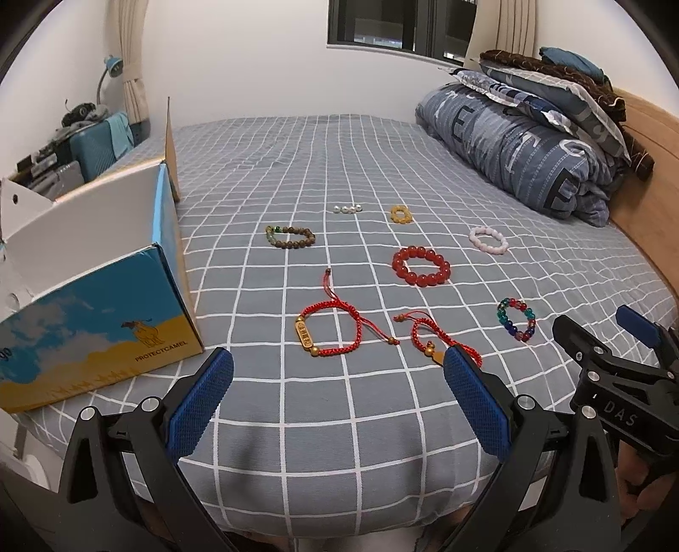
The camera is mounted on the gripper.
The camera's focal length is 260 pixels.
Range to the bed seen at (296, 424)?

about 16.1 cm

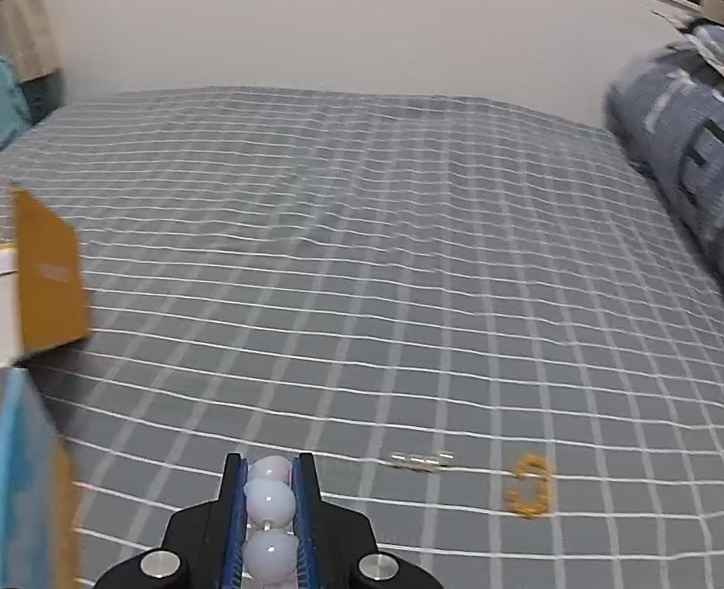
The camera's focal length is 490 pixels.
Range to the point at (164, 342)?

about 46.0 cm

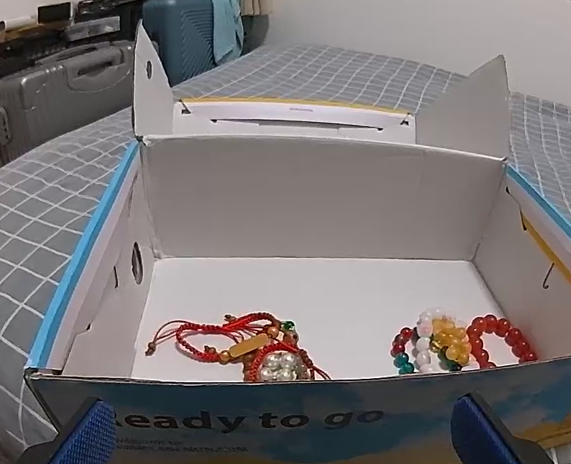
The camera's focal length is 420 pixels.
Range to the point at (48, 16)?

about 79.9 cm

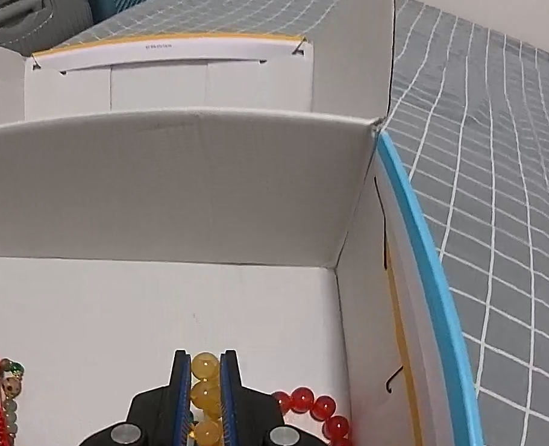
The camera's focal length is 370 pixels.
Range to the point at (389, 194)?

about 16.6 cm

